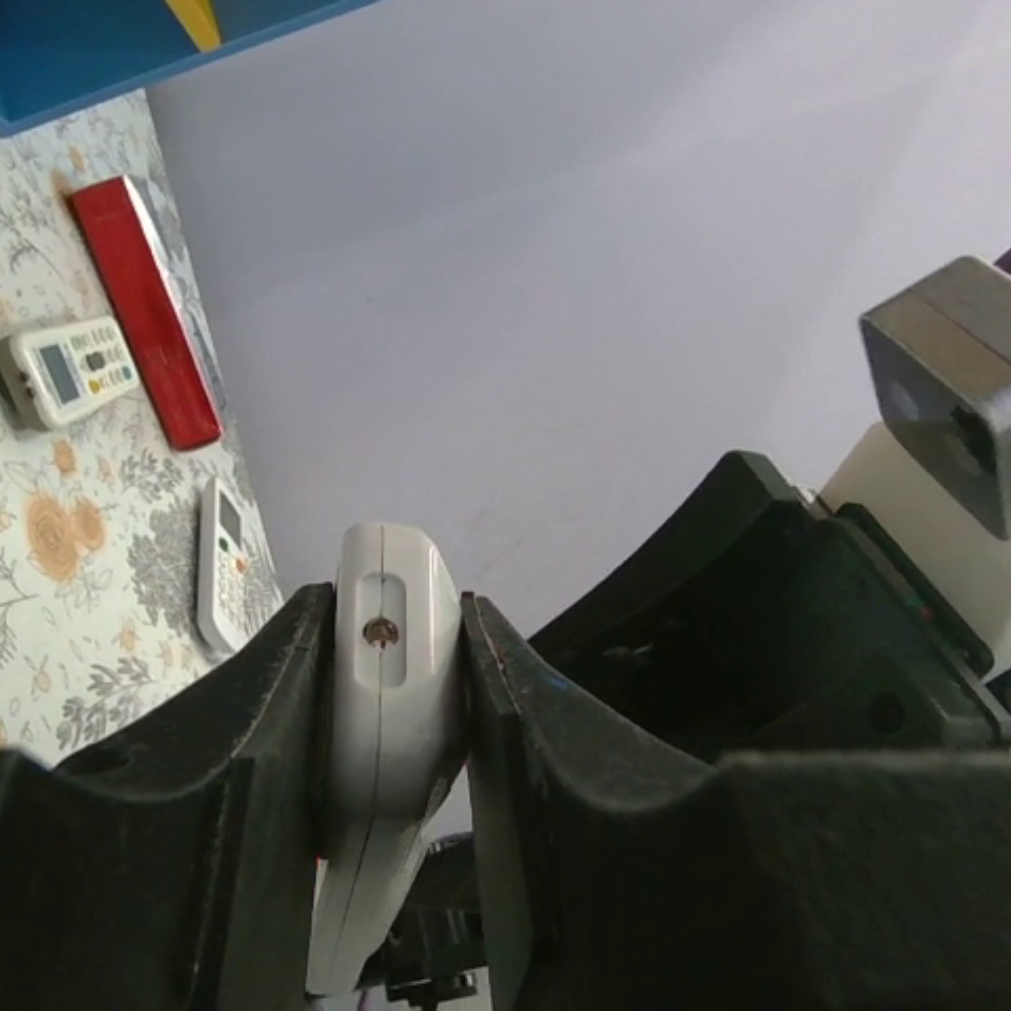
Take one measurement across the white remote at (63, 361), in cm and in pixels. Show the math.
Actual size ≈ 4.7 cm
Opposite edges: (49, 329), (86, 414)
Size in the image = √((86 - 49)² + (414 - 329)²) = 93 px
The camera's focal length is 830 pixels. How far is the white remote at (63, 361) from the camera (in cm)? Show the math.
Depth = focal length · actual size / size in the image = 830 · 4.7 / 93 = 41.9 cm
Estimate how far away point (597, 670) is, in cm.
21.1
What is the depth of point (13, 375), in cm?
39.4
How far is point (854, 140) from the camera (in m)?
0.76
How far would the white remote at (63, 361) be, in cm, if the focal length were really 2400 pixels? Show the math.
Depth = focal length · actual size / size in the image = 2400 · 4.7 / 93 = 121.3 cm
